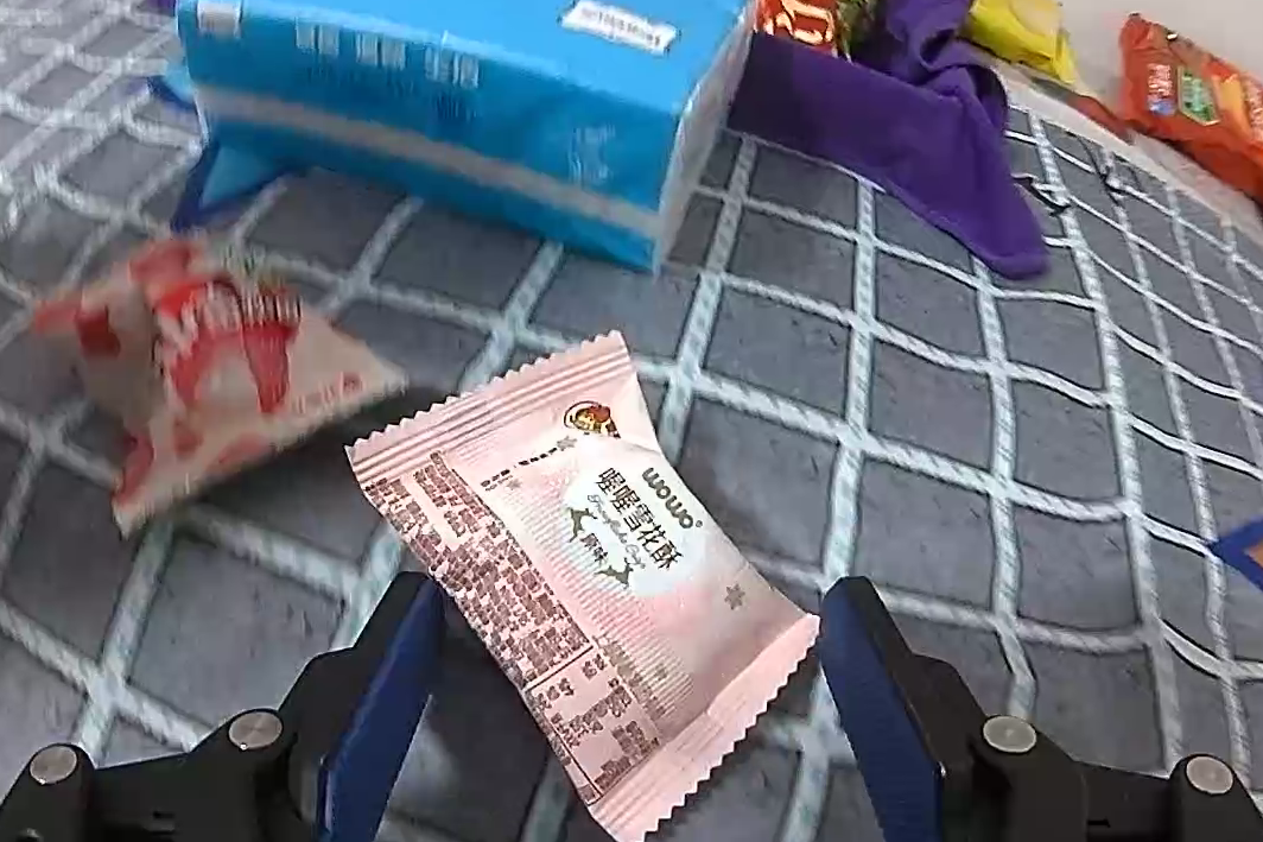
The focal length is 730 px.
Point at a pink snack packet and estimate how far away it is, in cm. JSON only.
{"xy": [534, 495], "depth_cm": 12.8}
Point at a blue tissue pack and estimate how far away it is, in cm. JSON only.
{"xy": [541, 83], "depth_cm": 15.1}
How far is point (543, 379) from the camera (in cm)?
14.0
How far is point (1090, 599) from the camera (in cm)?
14.8
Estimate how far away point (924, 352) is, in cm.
19.1
